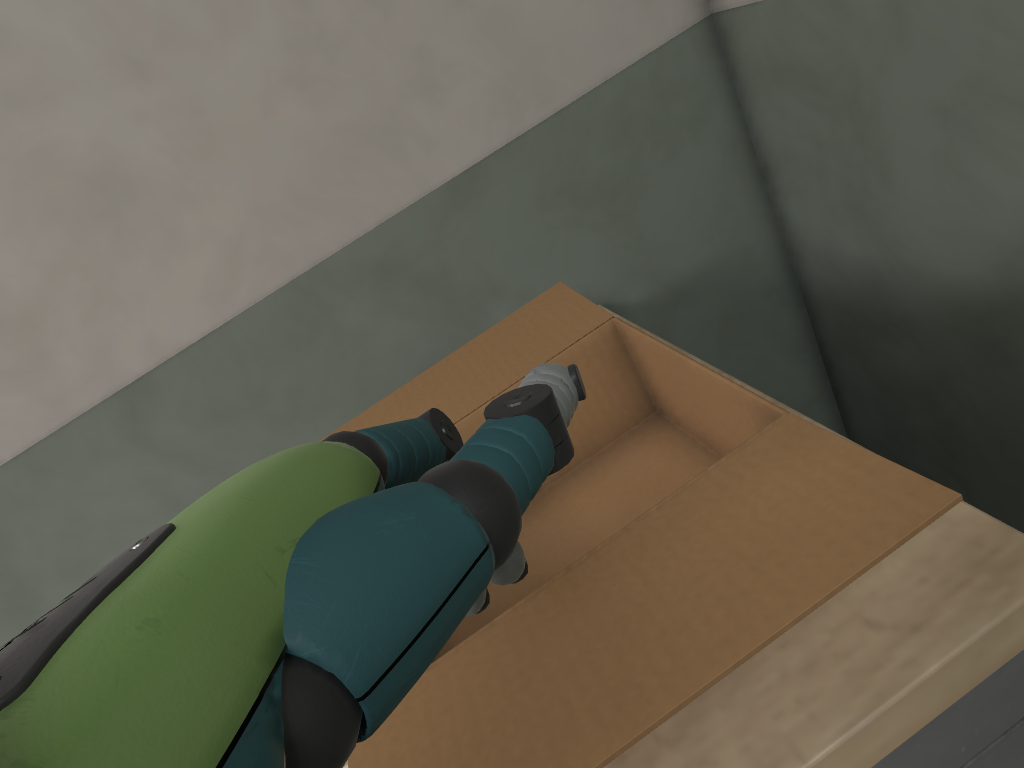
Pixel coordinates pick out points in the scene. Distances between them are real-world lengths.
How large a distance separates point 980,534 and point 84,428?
2.639 ft

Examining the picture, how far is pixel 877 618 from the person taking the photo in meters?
0.378

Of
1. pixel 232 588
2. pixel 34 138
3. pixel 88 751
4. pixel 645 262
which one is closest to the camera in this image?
pixel 88 751

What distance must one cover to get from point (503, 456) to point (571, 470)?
19.10 inches

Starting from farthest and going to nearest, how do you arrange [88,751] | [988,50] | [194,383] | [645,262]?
[645,262]
[194,383]
[988,50]
[88,751]

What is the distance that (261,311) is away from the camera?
2.417ft

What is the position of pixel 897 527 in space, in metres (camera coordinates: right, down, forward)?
(0.163, 0.061, 0.282)

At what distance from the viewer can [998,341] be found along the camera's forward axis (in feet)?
2.283

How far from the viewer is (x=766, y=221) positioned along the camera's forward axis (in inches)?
35.76

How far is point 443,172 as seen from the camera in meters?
0.751

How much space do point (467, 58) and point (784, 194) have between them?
1.444ft

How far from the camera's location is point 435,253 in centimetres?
77.7

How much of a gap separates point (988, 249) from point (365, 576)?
73.9cm

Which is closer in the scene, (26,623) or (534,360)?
(534,360)

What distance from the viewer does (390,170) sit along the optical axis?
2.401 feet

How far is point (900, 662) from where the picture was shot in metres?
0.354

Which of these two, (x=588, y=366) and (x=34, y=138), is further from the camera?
(x=34, y=138)

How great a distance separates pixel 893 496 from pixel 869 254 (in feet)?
1.944

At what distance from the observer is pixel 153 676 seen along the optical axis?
7.4cm

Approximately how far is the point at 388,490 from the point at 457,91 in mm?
697

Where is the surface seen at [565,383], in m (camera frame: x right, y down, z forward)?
(0.013, 0.000, 0.167)

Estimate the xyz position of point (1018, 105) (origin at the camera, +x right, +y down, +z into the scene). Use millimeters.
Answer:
(404, -222, 533)

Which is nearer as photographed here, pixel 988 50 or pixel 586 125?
pixel 988 50
